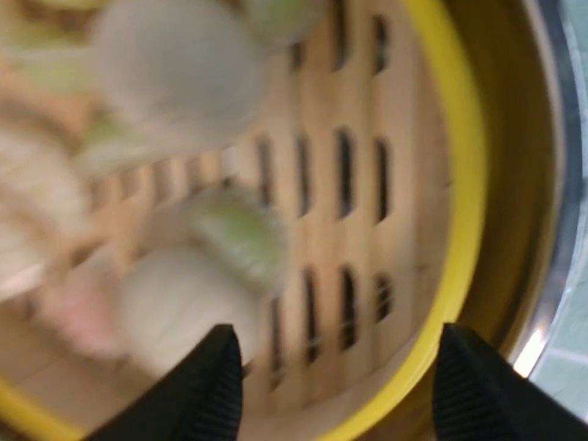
From the camera, how far is the surface at (173, 416)? (in cm)
About 8.0 centimeters.
Between the surface at (470, 400) and the surface at (16, 156), which is nearer the lens?
The surface at (470, 400).
If you measured from the camera, would the surface at (0, 378) or the surface at (225, 354) be closer?
The surface at (225, 354).
hey which is further back, the surface at (158, 402) or the surface at (16, 384)
The surface at (16, 384).
How much is the distance from the surface at (225, 354) to the surface at (158, 402)? (in cm)
About 2.0 centimeters.
